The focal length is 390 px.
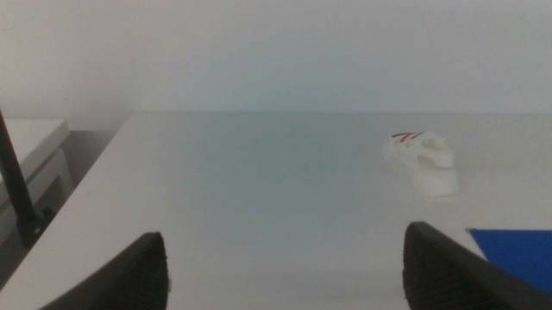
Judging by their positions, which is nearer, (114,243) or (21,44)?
(114,243)

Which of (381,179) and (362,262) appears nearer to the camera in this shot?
(362,262)

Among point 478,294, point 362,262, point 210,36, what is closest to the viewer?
point 478,294

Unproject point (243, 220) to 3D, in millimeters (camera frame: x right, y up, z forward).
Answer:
(-37, -64, 391)

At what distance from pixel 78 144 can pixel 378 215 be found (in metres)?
0.537

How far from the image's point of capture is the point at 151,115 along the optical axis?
633 mm

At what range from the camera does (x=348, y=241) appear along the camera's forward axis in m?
0.365

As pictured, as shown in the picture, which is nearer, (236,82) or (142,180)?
(142,180)

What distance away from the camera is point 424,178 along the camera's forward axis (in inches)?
17.27

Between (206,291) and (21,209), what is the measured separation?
0.268 meters

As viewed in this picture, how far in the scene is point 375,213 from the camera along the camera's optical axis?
0.400 meters

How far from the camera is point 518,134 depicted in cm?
55.8

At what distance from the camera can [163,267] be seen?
4.47 inches

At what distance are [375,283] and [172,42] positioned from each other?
458 mm

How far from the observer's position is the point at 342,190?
17.26 inches

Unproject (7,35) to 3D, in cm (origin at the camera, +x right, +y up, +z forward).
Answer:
(-41.0, 18.3, 58.6)

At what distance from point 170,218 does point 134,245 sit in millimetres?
303

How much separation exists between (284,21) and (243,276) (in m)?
0.394

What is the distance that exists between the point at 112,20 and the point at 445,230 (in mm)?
528

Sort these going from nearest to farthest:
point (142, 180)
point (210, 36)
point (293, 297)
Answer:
point (293, 297) < point (142, 180) < point (210, 36)

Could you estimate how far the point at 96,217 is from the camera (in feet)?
1.300

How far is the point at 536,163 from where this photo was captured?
486 mm

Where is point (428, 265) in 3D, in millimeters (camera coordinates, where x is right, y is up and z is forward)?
(38, -28, 102)
